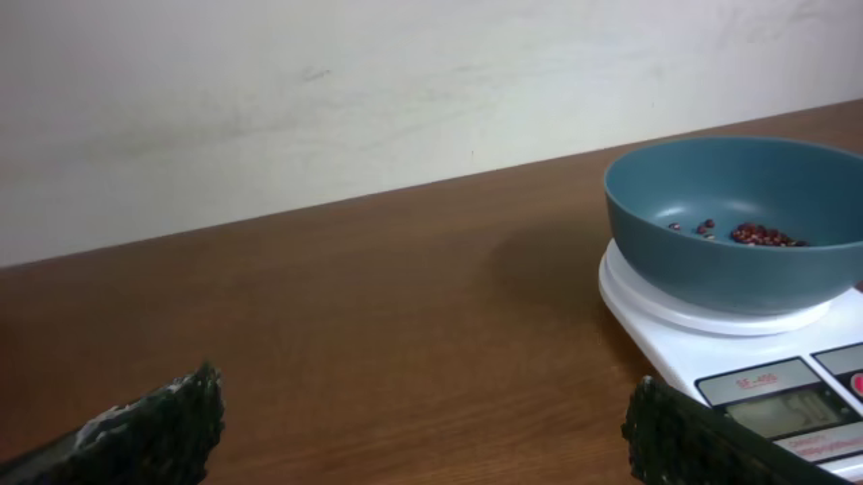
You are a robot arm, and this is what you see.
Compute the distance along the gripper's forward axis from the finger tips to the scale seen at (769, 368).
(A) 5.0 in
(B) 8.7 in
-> A
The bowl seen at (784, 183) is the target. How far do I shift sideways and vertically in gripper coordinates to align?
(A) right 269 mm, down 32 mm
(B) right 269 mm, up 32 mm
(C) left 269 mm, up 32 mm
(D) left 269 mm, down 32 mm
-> A
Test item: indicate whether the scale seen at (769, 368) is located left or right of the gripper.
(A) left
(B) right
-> B
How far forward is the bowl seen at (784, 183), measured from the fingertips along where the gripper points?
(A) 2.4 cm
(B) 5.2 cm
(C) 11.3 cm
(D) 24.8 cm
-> D
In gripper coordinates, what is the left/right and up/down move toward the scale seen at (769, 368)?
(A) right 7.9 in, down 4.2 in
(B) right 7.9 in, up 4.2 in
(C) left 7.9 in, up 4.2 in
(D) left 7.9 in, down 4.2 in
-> A
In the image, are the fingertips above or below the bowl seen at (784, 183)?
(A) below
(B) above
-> A
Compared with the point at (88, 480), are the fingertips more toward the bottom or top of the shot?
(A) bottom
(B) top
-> B
